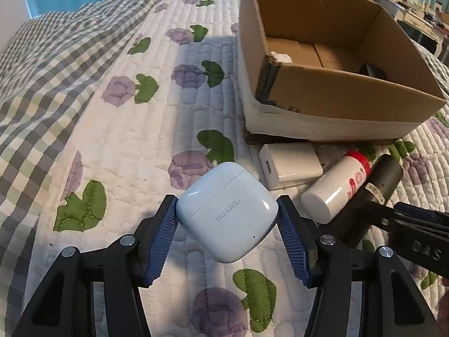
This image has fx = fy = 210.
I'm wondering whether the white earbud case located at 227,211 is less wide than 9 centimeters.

Yes

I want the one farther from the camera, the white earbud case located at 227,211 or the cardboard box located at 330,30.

The cardboard box

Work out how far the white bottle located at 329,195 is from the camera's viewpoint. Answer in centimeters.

15.3 centimeters

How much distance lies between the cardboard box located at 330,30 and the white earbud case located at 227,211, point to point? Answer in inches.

12.0 inches

